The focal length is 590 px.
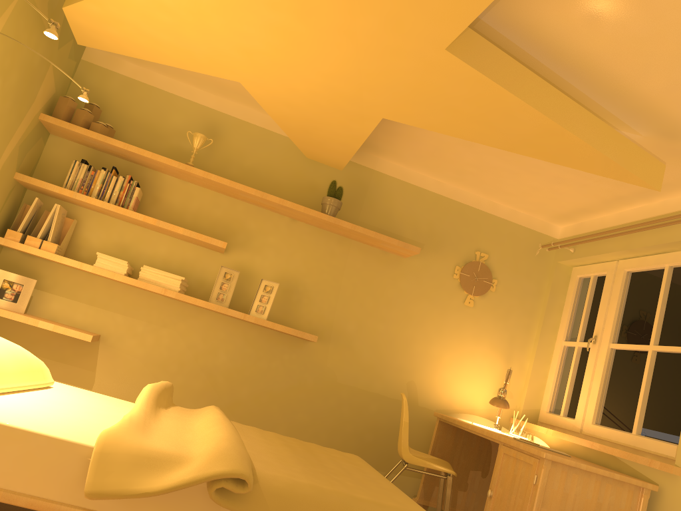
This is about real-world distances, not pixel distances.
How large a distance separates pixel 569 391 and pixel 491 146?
6.87ft

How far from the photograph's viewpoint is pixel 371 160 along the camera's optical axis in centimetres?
444

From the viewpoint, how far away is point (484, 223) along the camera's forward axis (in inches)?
182

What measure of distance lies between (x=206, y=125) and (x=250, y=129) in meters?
0.31

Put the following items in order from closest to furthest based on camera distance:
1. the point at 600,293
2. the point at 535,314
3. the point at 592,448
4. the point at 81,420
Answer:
1. the point at 81,420
2. the point at 592,448
3. the point at 600,293
4. the point at 535,314

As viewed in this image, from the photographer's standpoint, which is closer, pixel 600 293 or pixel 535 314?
pixel 600 293

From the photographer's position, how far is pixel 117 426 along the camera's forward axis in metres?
1.87

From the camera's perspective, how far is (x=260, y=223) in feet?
13.8

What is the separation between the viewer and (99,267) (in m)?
3.64

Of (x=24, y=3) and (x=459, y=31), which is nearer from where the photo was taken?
(x=459, y=31)

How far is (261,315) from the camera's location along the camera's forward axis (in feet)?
12.8

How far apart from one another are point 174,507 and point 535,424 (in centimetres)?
303

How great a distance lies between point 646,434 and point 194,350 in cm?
286

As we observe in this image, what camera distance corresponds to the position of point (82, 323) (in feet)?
12.6

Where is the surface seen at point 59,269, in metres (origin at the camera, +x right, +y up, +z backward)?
(-1.83, -0.09, -3.85)

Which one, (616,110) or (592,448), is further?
(592,448)

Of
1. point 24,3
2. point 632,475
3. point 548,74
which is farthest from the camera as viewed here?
point 632,475

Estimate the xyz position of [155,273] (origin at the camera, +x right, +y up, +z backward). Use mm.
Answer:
(-1184, -113, -3770)

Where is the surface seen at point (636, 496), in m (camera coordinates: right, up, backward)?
(1.52, -1.24, -3.02)

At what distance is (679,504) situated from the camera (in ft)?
9.52

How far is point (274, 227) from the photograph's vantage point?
4.22 m

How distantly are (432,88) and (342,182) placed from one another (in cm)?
172

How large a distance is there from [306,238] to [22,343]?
1.97 metres
